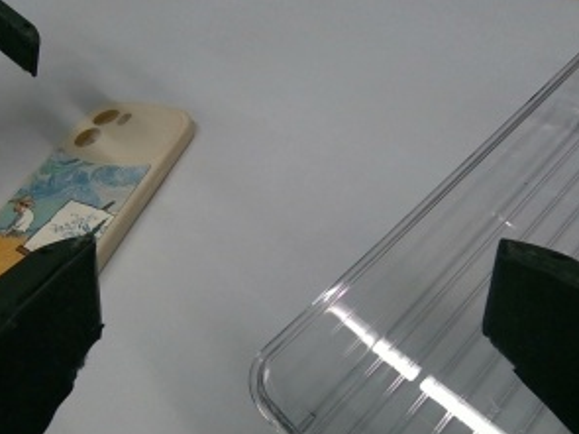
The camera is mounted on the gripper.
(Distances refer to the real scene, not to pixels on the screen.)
line length pixel (473, 366) to pixel (346, 281) = 6.0 cm
line length pixel (356, 417) to pixel (18, 148) = 27.6 cm
line length pixel (562, 203) to pixel (4, 142) = 34.7 cm
pixel (562, 203) distance from viewpoint = 21.9 cm
more remote of pixel (473, 366) and pixel (110, 138) = pixel (110, 138)
pixel (18, 148) depth estimate = 28.3 cm
pixel (346, 281) z-depth = 20.0 cm
closer to camera (pixel (356, 417) vs pixel (4, 142)) = pixel (356, 417)
